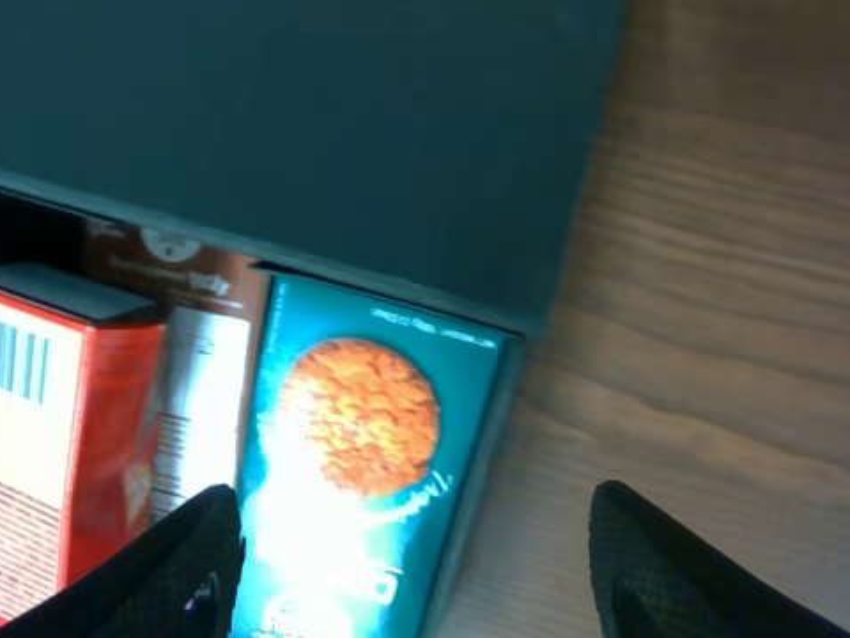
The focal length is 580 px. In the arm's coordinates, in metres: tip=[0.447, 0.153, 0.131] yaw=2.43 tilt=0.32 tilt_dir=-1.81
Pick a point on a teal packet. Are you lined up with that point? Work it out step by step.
Teal packet: at (374, 380)
Where the gripper would land: (450, 383)
Error right in the image ~ -0.025 m
Error up in the image ~ 0.000 m
Image right, in the arm's axes = (cos(yaw), sin(yaw)) = (cos(2.43), sin(2.43)) = (-0.757, 0.653)
Image up, in the arm's axes = (-sin(yaw), cos(yaw)) = (-0.653, -0.757)
Move = error right * image right + error up * image up = -0.025 * (-0.757, 0.653) + 0.000 * (-0.653, -0.757) = (0.019, -0.016) m
Goal = tip + move = (0.447, 0.153) + (0.019, -0.016) = (0.466, 0.137) m
Length of the move = sqrt(0.019**2 + (-0.016)**2) = 0.025 m
Lined up (within 0.02 m)? 0.025 >= 0.02, so no
